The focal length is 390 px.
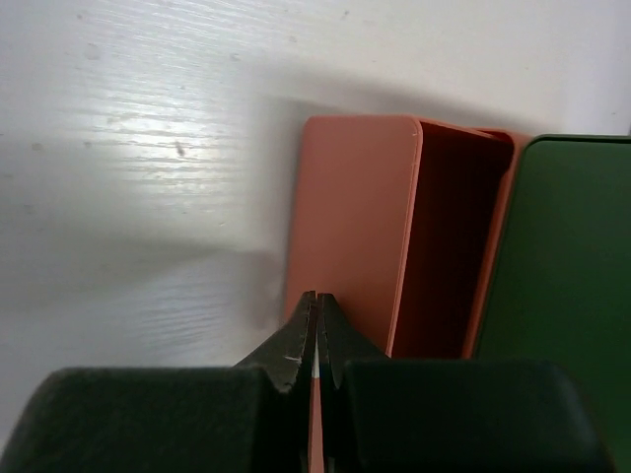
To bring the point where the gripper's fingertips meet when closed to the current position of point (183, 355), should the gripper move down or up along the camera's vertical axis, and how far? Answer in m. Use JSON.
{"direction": "down", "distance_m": 0.027}

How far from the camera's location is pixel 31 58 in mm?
114

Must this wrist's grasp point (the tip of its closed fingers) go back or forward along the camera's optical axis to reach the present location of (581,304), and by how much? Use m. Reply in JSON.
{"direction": "back", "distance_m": 0.030}

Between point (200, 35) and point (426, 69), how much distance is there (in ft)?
0.40

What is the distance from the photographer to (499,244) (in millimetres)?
140

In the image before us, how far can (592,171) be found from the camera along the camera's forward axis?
0.12m

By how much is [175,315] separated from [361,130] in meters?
0.10

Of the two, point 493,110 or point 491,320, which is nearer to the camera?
point 491,320

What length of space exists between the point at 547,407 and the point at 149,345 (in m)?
0.16

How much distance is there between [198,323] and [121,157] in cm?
7.5

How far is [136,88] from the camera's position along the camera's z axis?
0.431 feet

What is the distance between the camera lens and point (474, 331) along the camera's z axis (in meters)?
0.15

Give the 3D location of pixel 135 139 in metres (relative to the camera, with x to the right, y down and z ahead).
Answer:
(-0.065, -0.035, 0.135)

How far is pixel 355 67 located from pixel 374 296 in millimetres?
109

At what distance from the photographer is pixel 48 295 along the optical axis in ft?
0.43

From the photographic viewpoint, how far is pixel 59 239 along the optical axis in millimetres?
130

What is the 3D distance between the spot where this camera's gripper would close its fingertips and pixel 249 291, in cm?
4.3

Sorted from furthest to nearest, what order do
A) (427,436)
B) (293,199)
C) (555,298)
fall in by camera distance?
(293,199), (555,298), (427,436)

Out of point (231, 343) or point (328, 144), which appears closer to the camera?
point (328, 144)

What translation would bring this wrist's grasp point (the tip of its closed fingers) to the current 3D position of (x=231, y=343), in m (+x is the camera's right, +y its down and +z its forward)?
(-0.039, 0.025, 0.031)

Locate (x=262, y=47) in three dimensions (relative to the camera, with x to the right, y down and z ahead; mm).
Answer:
(-23, -76, 152)

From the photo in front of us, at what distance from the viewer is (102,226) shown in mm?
136

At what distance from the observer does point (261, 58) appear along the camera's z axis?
0.504 ft

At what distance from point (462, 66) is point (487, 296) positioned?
14.4 cm

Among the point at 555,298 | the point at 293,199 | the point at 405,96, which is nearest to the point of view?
the point at 555,298

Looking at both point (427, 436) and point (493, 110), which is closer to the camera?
point (427, 436)

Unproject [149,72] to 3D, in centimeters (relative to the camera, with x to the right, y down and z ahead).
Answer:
(-5.9, -5.7, 13.2)
